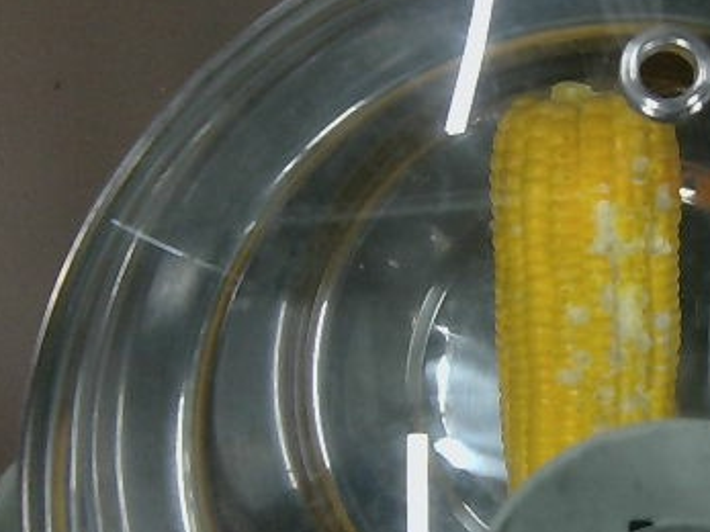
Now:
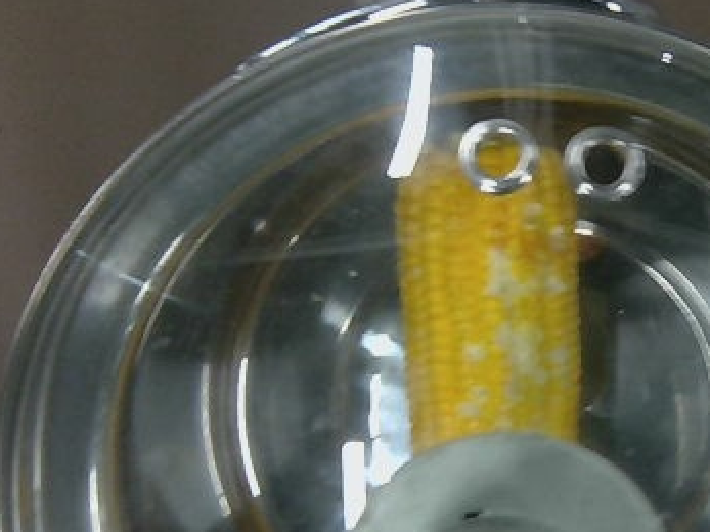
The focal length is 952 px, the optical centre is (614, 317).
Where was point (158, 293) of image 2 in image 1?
[254, 239]
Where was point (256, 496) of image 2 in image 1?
[333, 469]
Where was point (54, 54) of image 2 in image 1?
[115, 8]
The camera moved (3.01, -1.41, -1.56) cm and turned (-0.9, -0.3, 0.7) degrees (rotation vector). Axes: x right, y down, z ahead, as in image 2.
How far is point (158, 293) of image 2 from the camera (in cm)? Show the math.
In image 1: (254, 239)
Lens distortion: small
Corrected for the turn = (254, 239) rotated by (0.9, 0.3, -0.7) degrees = (258, 228)
Shift in x = 258 - 158 = 100 px
Pixels from centre = 258 - 614 = -356 px
Depth = (focal length · move right - pixels from centre · move ahead) / shift = (952 · 3.01 - (-356) · (-1.56)) / 100 = (2865.52 - 555.36) / 100 = 2310.16 / 100 = 23.1 cm
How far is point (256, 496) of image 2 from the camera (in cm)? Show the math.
In image 1: (333, 469)
Lens distortion: small
Corrected for the turn = (333, 469) rotated by (0.9, 0.3, -0.7) degrees = (341, 457)
Shift in x = 341 - 256 = 85 px
Pixels from centre = 341 - 614 = -273 px
Depth = (focal length · move right - pixels from centre · move ahead) / shift = (952 · 3.01 - (-273) · (-1.56)) / 85 = (2865.52 - 425.88) / 85 = 2439.64 / 85 = 28.7 cm
